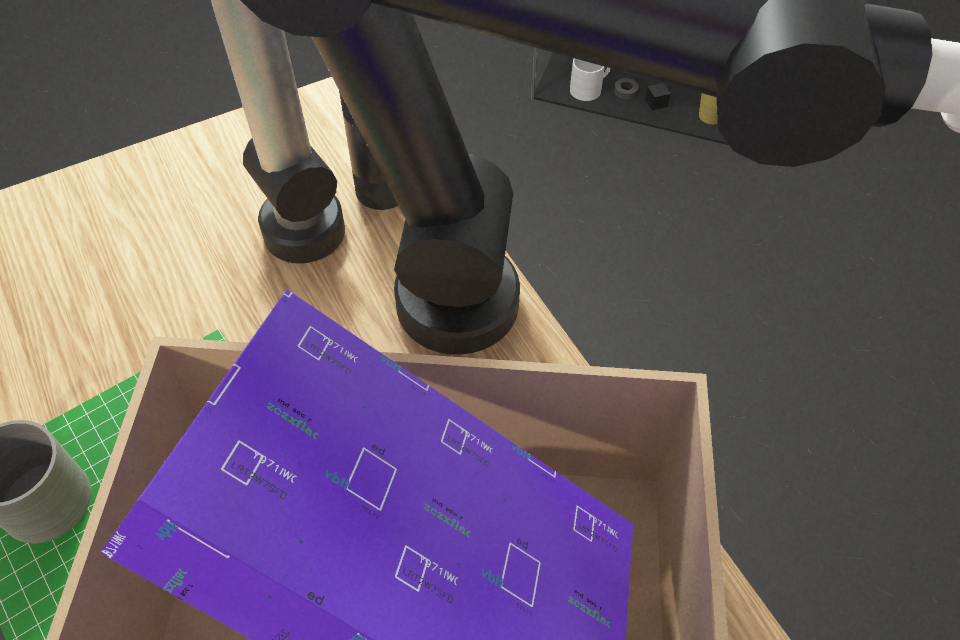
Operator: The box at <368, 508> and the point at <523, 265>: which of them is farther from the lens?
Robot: The point at <523, 265>.
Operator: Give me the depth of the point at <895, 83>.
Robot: 20.2 in.
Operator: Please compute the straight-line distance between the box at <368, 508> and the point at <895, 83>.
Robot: 15.5 in.
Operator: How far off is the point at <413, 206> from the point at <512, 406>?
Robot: 7.1 in.
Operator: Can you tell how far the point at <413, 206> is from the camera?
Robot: 27.4 in.
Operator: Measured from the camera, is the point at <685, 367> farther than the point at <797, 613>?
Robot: Yes.
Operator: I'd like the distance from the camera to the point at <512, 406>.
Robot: 26.0 in.
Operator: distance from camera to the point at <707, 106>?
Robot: 84.7 in.
